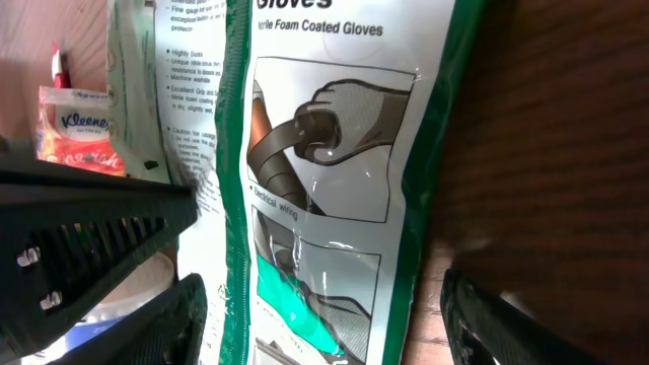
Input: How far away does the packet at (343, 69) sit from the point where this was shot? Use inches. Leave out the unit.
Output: 3.3
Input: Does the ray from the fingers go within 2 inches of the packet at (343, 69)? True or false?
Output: false
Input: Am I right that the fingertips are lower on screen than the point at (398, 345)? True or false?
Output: false
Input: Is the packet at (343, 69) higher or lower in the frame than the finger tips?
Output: higher
